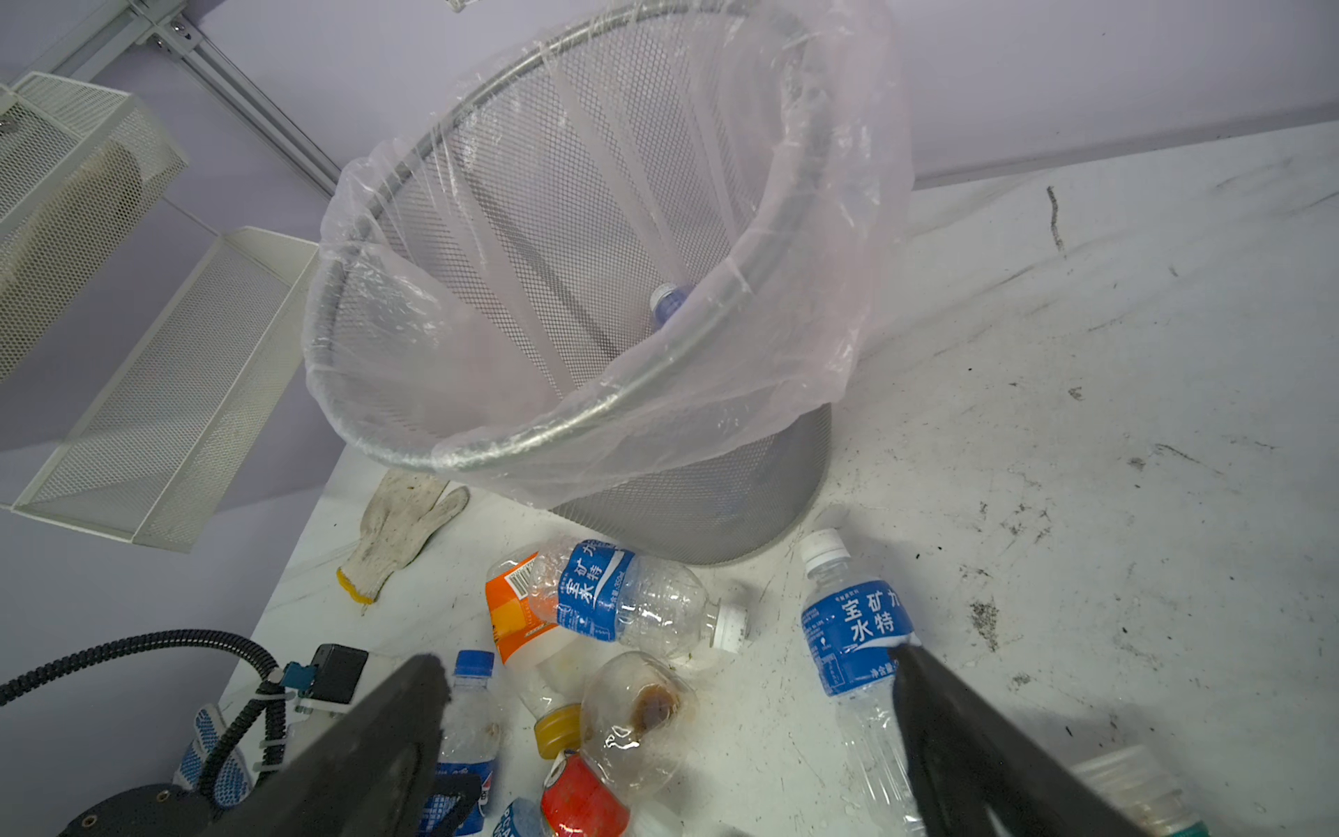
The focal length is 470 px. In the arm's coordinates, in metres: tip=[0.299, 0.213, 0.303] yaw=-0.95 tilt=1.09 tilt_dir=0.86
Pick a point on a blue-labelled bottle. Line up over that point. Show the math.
Blue-labelled bottle: at (858, 623)
Spot straight below the gripper: (834, 708)
Error right in the picture ≈ 0.029 m
Error up in the picture ≈ 0.038 m
Picture right, in the arm's axes = (cos(yaw), sin(yaw)) = (cos(-0.95), sin(-0.95)) = (0.582, -0.813)
Picture up, in the arm's axes = (-sin(yaw), cos(yaw)) = (0.813, 0.582)
Move = error right · picture right + error up · picture up = 0.029 · (0.582, -0.813) + 0.038 · (0.813, 0.582) = (0.048, -0.001) m
New position = tip + move = (0.299, 0.213) + (0.048, -0.001) = (0.347, 0.212) m
Distance to move = √(0.048² + (-0.001)²) = 0.048 m
Lined up before the move (within 0.02 m)? 0.048 ≥ 0.02, so no
